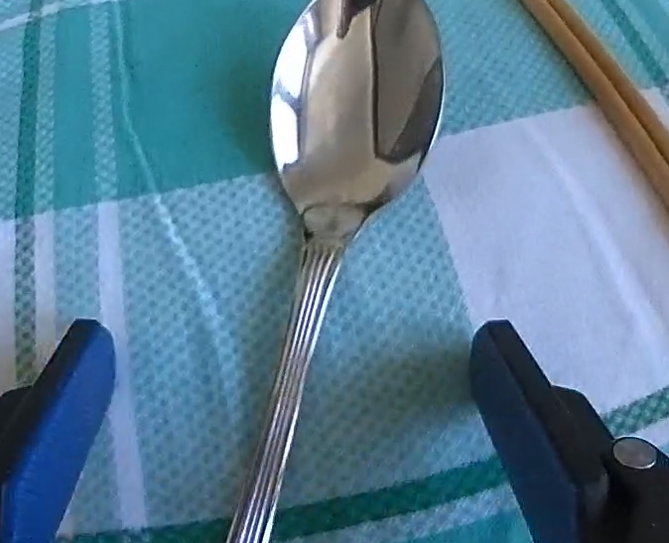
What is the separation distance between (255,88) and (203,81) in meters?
0.014

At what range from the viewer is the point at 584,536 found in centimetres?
7.1

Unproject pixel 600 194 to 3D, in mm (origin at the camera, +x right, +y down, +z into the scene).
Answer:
(66, -17, 141)

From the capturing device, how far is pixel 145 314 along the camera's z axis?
5.07 inches

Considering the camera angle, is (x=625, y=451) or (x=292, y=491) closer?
(x=625, y=451)

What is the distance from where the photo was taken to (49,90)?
0.151 m

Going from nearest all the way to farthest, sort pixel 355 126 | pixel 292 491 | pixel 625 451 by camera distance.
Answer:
pixel 625 451 < pixel 292 491 < pixel 355 126

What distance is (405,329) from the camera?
129mm

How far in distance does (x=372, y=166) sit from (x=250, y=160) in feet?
0.098

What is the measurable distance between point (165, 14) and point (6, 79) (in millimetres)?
52

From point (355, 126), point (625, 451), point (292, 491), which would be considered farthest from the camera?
point (355, 126)

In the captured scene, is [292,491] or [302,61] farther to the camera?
[302,61]

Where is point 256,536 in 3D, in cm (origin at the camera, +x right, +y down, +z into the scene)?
(-1.4, 5.2, 11.2)

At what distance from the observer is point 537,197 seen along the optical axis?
5.54 inches

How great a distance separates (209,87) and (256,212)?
0.039m

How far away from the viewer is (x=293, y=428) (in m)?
0.121

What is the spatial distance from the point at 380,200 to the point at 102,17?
102mm

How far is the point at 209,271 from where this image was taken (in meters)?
0.133

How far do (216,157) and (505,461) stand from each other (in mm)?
95

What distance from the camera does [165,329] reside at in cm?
12.8

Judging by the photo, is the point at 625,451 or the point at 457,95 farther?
the point at 457,95

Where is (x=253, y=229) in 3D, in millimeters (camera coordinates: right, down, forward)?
(-18, -9, 137)

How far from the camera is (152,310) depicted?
12.9cm
